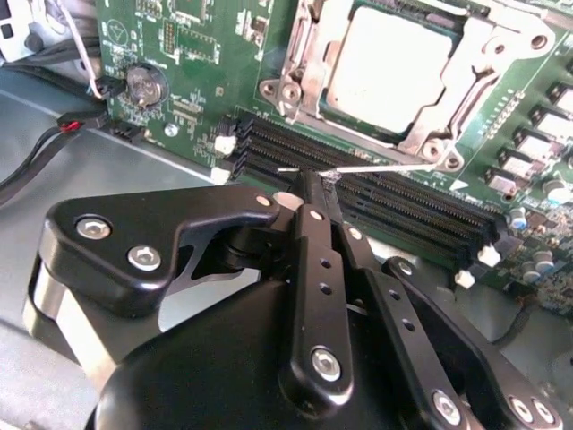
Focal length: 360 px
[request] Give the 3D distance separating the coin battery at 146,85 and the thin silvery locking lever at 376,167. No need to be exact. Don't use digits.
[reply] thirteen centimetres
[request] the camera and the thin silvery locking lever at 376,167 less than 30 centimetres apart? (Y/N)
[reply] Y
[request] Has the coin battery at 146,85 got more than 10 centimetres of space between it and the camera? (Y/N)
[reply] Y
